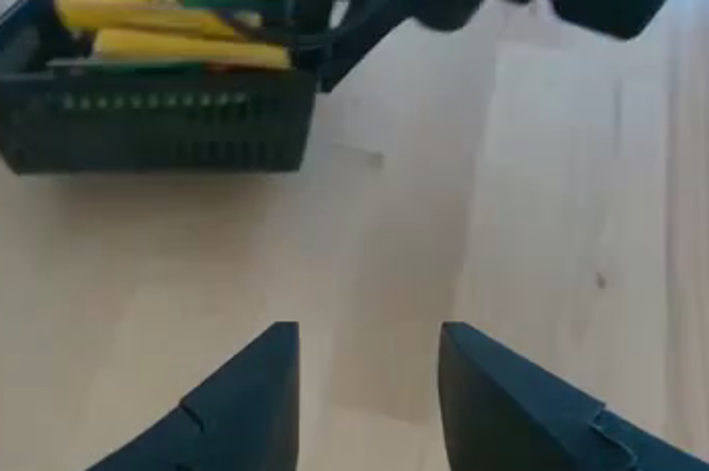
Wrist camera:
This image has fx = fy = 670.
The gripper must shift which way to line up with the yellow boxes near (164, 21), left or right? left
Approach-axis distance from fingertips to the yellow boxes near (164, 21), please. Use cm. 18.3 centimetres
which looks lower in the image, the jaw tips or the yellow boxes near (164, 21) the jaw tips
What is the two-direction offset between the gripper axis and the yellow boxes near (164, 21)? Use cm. left by 6.7 centimetres, up by 4.6 centimetres
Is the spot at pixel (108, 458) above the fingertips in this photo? no
